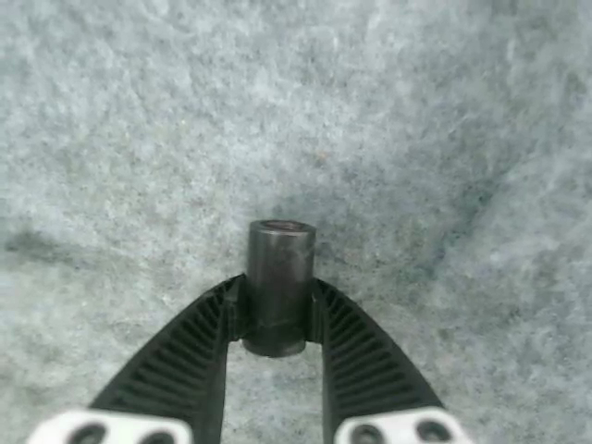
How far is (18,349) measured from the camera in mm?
127

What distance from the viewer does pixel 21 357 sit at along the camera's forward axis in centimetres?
12.7

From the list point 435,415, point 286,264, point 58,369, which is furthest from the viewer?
point 58,369

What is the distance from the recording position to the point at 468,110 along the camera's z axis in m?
0.118

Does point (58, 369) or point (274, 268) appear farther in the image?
point (58, 369)

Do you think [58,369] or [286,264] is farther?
[58,369]

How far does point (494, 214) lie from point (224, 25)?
93 millimetres

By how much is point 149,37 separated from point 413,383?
0.108 meters

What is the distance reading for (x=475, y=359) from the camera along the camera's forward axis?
13.1cm

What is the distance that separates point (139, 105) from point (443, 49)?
3.35 inches

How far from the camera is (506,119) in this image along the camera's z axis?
11.8 cm

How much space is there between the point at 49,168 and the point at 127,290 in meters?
0.041

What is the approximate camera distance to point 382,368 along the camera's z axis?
8.9 cm

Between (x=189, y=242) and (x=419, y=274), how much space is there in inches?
2.74

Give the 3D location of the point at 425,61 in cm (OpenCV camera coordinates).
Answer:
(3.3, -4.4, 11.5)

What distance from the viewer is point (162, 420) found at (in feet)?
0.240

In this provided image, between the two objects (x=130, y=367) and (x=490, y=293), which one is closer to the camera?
(x=130, y=367)

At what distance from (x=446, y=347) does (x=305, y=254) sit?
0.186 ft

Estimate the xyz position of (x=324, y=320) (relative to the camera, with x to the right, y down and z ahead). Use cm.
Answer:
(0.5, 2.5, 10.6)

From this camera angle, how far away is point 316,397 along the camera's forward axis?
13.2cm

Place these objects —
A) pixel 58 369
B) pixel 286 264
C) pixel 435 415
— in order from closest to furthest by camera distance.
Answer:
pixel 435 415 < pixel 286 264 < pixel 58 369

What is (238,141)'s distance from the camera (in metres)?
0.118

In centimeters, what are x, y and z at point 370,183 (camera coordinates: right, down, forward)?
(1.9, -1.1, 12.1)
